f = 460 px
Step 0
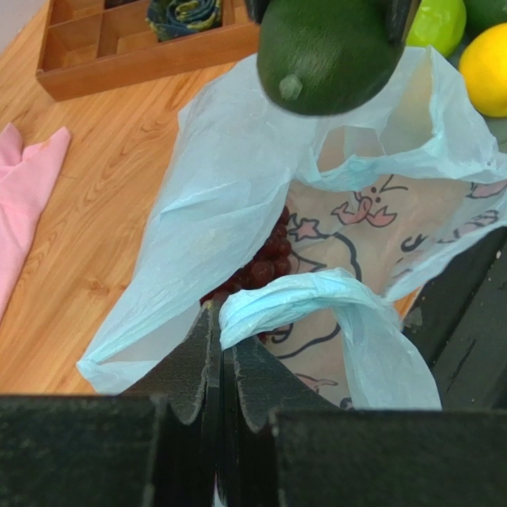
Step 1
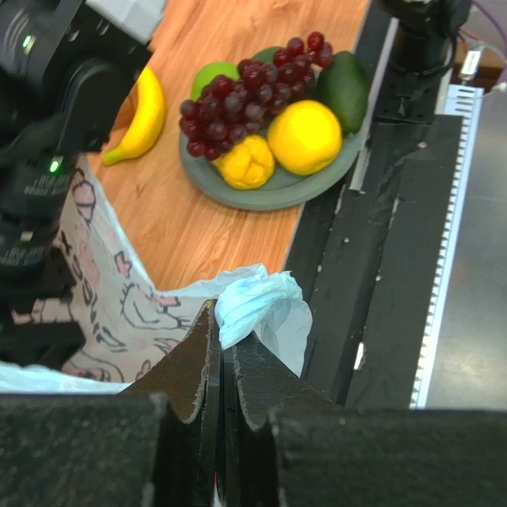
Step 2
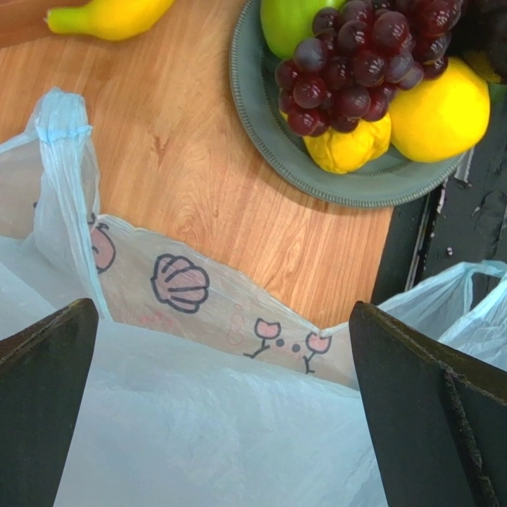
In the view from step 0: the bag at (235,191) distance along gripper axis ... 107 mm
